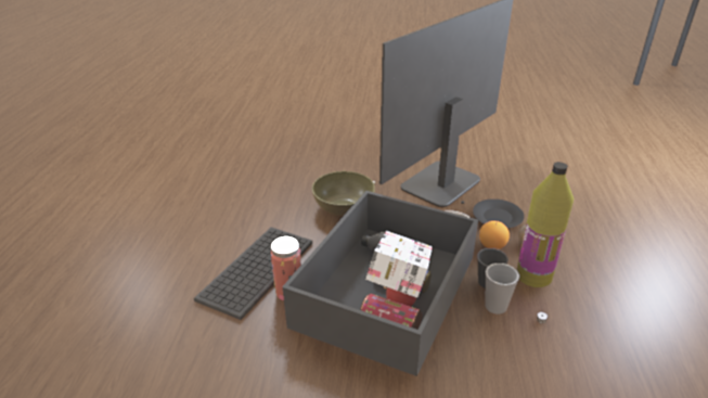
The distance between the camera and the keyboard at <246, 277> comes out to 1.28 m.
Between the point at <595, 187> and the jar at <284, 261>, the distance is 1.02 m.
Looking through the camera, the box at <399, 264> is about 1.06 m away.
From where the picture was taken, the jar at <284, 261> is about 1.17 m away.
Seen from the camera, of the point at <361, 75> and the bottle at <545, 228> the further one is the point at <361, 75>.
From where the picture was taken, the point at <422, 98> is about 1.38 m away.
